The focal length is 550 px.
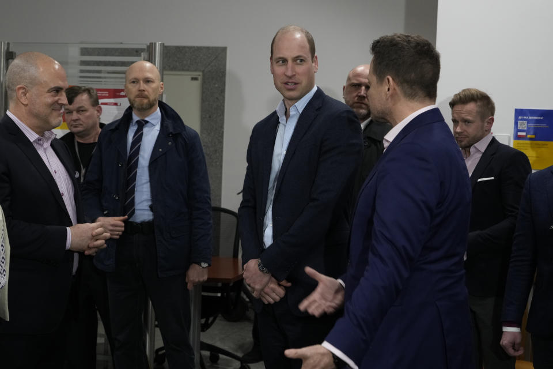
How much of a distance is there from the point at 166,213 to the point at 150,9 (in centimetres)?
296

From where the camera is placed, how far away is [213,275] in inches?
133

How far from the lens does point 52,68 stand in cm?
248

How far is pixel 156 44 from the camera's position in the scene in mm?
3490

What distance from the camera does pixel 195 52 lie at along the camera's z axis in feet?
16.8

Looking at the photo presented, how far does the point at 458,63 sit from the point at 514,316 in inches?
67.0

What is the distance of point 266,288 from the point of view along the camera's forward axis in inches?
81.9

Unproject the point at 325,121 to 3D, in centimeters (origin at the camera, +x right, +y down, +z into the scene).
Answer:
(19, -24, 211)

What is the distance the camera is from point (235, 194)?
5172mm

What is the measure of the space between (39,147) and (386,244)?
1720mm

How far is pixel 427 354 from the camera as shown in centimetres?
144

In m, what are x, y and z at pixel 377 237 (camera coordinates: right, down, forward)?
(0.25, 0.13, 1.39)

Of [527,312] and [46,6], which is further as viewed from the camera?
[46,6]

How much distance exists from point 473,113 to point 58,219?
6.91 feet

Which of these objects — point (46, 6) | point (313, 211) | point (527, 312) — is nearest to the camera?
point (313, 211)

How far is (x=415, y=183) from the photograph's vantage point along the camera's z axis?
4.54ft

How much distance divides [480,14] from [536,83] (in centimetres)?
53

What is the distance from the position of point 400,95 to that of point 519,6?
216 cm

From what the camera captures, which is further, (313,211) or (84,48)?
(84,48)

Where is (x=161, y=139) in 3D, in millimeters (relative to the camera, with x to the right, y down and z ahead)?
(-617, -238, 2938)

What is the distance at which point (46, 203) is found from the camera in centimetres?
229

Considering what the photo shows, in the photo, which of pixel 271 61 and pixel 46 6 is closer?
pixel 271 61

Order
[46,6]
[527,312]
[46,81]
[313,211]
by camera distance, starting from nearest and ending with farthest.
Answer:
[313,211] < [46,81] < [527,312] < [46,6]
